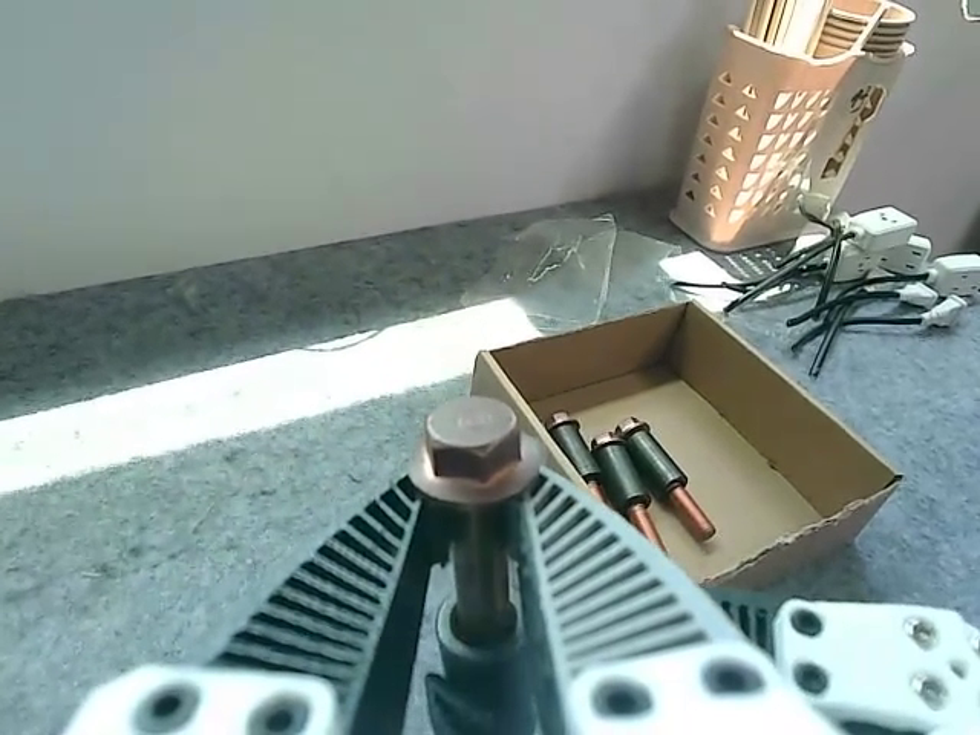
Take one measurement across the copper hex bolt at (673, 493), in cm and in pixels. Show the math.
True size ≈ 7.5 cm
Endpoints: (629, 418), (703, 542)
Apparent size = √((703 - 629)² + (542 - 418)²) = 144 px
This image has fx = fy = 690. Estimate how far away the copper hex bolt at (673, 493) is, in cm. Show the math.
Depth = focal length × true size / apparent size = 690 × 7.5 / 144 = 35.9 cm
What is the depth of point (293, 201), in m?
0.484
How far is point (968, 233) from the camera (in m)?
1.036
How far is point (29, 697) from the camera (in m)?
0.254
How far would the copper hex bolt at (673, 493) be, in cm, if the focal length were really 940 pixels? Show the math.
Depth = focal length × true size / apparent size = 940 × 7.5 / 144 = 49.0 cm
